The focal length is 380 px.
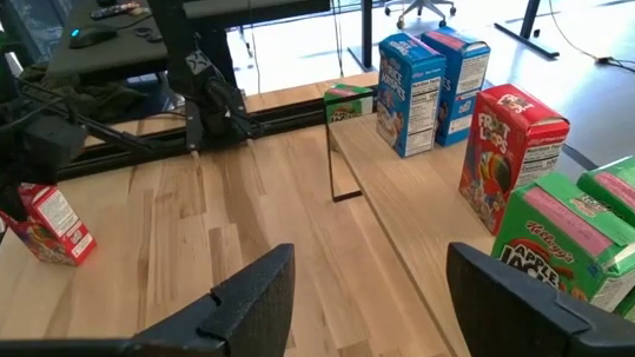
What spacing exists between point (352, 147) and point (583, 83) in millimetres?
2715

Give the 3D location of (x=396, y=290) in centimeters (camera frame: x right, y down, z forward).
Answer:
(10.4, 14.7, 49.1)

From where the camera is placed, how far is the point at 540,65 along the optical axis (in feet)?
8.949

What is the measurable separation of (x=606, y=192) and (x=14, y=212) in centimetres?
61.4

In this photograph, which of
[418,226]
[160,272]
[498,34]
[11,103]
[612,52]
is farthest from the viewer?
[498,34]

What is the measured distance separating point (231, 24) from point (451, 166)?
812mm

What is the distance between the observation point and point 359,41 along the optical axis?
3198 mm

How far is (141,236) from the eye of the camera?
60.8 centimetres

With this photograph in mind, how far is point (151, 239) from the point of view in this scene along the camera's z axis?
0.599 metres

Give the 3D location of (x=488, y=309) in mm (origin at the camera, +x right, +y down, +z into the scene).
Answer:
(36, 28, 78)

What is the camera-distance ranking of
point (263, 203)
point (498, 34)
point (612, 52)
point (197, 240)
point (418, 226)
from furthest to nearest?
point (498, 34) → point (612, 52) → point (263, 203) → point (197, 240) → point (418, 226)

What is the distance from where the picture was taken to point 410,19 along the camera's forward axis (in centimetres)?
352.8

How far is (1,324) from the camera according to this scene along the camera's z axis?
0.507 meters

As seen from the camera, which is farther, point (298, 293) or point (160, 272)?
point (160, 272)

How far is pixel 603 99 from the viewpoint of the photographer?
229.7 cm

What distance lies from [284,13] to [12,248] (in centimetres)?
81.3

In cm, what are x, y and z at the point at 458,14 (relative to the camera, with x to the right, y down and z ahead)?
(131.4, -151.9, 351.3)

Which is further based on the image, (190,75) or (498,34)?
(498,34)

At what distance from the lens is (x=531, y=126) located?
286 millimetres

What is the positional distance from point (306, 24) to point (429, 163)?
11.345ft

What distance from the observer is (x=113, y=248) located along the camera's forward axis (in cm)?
59.4

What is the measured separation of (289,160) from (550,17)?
371.2 cm

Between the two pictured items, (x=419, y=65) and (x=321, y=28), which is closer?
(x=419, y=65)
